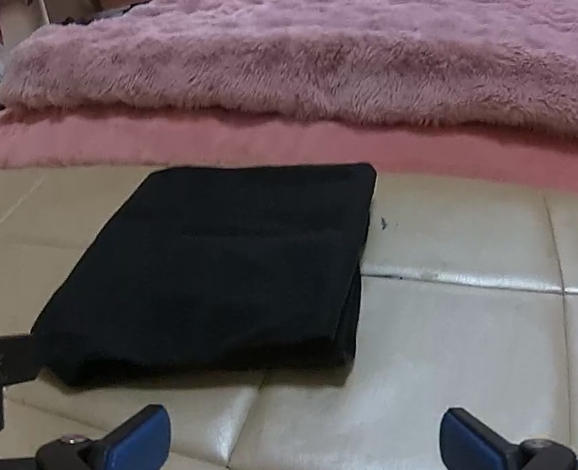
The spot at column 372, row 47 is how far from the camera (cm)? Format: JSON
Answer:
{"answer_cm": 52.7}
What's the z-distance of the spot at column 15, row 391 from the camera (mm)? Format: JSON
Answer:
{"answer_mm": 334}
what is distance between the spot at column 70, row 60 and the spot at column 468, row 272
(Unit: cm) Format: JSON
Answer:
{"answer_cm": 58.5}
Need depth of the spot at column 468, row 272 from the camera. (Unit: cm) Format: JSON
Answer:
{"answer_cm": 37.1}
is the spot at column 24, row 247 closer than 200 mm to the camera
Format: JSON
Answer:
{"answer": false}
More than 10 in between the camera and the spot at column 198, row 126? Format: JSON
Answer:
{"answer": true}
